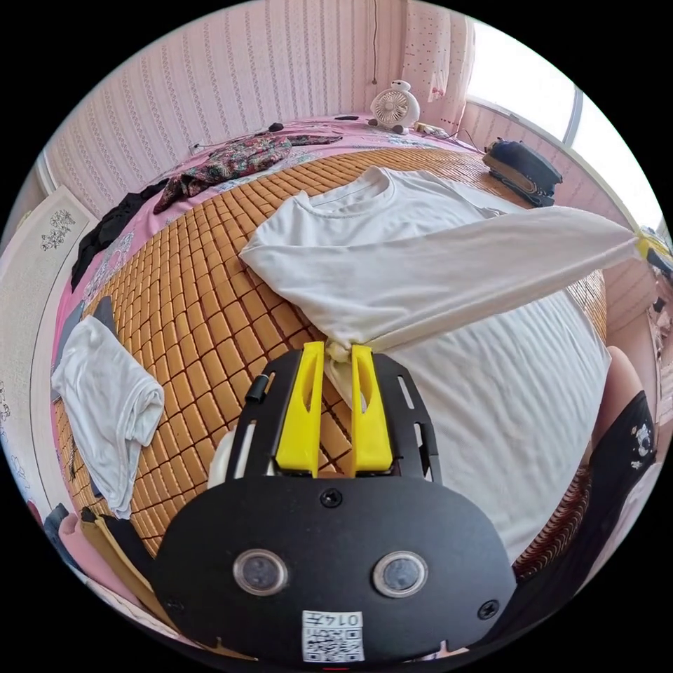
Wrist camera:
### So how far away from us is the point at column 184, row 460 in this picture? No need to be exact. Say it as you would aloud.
six inches

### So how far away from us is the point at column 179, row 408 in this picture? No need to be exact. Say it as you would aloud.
seven inches

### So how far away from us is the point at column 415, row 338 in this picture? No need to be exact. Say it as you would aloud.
eight inches

